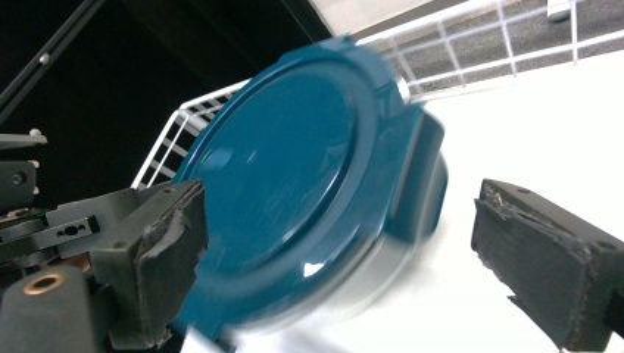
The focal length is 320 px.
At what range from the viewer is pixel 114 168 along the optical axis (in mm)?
1066

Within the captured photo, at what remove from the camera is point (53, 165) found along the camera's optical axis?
37.28 inches

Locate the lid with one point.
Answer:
(295, 199)

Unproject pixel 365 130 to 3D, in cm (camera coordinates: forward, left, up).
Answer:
(12.5, -2.1, 1.8)

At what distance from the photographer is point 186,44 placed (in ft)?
3.99

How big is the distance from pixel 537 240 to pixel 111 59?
1.26 meters

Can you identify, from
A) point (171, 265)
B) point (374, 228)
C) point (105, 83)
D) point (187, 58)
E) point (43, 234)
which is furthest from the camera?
point (187, 58)

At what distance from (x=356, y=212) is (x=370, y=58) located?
3.01 inches

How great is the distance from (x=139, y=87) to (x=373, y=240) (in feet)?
4.04

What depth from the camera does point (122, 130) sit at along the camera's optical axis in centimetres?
108.0

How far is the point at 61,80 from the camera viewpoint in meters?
0.94

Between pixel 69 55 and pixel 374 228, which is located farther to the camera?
pixel 69 55

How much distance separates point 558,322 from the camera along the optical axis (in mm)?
64

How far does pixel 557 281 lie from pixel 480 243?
0.03 m

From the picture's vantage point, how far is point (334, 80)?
15.4 cm

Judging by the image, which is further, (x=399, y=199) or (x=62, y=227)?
(x=62, y=227)

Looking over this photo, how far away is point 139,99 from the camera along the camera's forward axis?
1112 millimetres

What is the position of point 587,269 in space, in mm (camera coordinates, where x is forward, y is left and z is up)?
(58, -50, -17)
